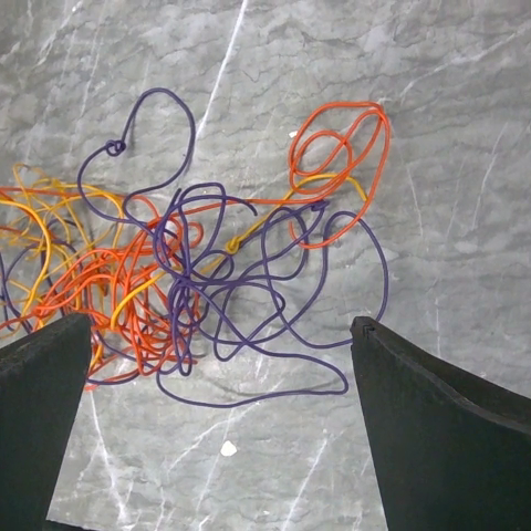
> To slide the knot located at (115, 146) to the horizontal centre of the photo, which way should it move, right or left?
right
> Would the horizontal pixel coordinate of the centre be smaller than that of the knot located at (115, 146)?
no
